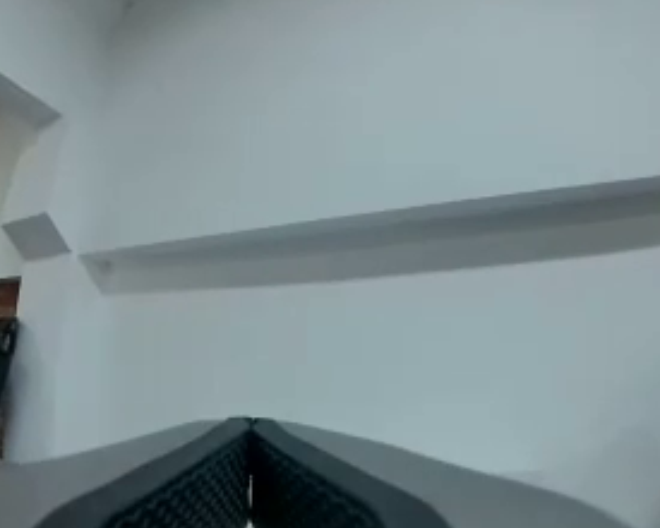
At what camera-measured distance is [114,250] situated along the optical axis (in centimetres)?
131.1

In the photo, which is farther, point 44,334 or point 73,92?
point 73,92

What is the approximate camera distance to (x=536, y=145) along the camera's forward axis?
0.97 metres

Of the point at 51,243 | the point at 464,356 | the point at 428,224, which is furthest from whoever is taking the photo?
the point at 51,243

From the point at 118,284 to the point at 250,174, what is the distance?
83.4 cm

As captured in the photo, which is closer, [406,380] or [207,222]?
[406,380]

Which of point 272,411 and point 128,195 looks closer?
point 272,411

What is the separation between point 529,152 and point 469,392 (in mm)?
696

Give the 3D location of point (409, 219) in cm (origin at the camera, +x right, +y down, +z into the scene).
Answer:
(24.5, -13.5, 111.5)

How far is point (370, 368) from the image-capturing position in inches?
43.50

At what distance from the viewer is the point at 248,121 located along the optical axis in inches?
49.46

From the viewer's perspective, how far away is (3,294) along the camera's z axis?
1.76 metres

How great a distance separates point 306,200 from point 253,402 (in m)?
0.70

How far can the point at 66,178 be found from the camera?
1.30m

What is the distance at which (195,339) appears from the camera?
4.224 feet

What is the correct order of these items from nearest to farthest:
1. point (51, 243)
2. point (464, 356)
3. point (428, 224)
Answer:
point (464, 356), point (428, 224), point (51, 243)

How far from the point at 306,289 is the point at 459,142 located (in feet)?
2.19

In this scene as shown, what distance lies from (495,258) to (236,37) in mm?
1369

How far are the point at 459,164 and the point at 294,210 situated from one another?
1.675ft

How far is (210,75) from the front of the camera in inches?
54.27

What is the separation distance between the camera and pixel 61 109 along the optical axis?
1.36 metres

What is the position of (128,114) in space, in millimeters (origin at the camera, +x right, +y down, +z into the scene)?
(-950, -724, 1476)

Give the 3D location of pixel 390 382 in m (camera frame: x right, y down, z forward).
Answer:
(0.185, 0.356, 1.081)
